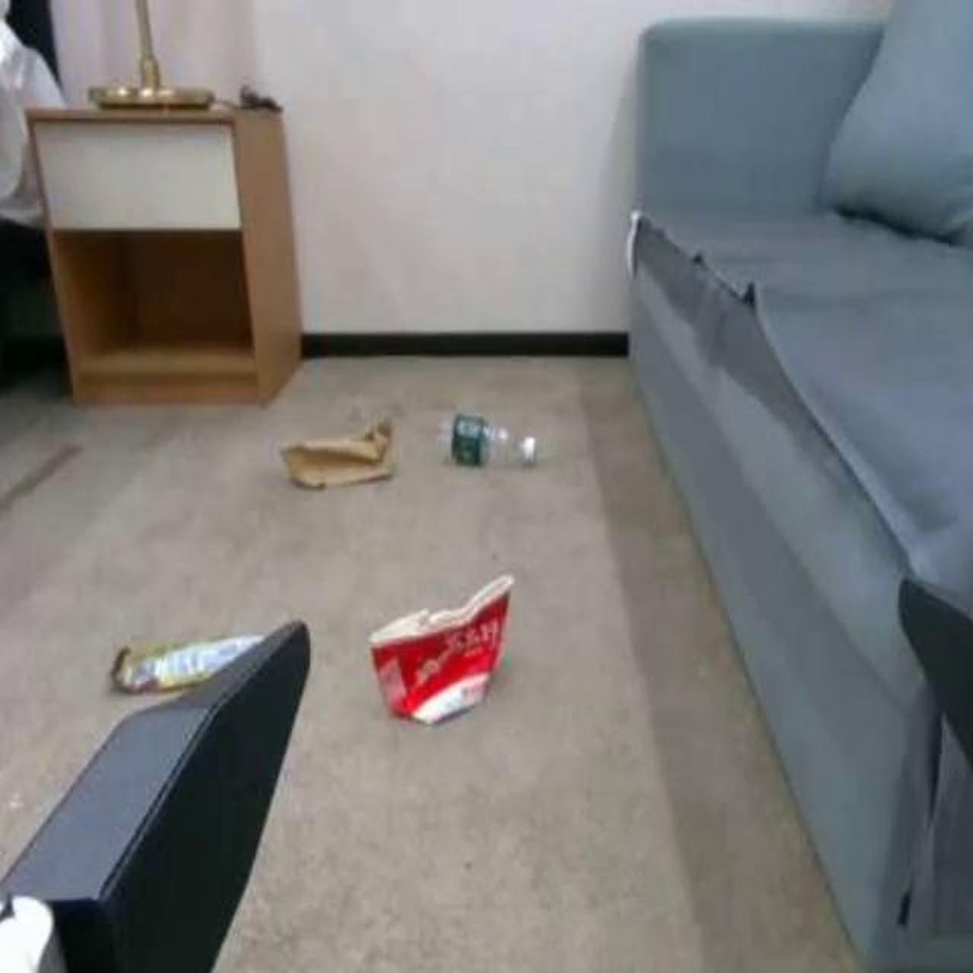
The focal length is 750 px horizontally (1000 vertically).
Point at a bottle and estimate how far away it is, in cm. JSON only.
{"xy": [473, 443], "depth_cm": 130.4}
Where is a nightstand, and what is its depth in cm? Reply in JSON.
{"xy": [169, 222], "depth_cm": 144.2}
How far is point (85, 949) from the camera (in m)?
0.070
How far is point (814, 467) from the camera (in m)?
0.569
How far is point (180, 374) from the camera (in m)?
1.548
